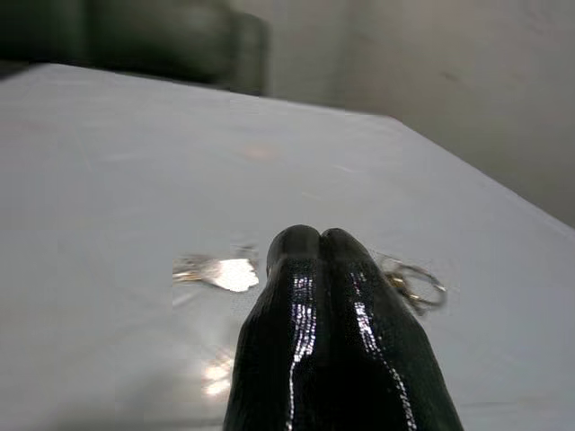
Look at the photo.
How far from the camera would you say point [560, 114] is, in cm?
80.7 centimeters.

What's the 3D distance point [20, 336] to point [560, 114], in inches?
39.6 inches.

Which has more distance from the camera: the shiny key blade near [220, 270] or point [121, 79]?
Point [121, 79].

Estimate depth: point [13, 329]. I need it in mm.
177 millimeters.

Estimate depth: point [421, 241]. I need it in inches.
13.7 inches.

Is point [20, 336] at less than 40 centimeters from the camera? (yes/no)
Yes.

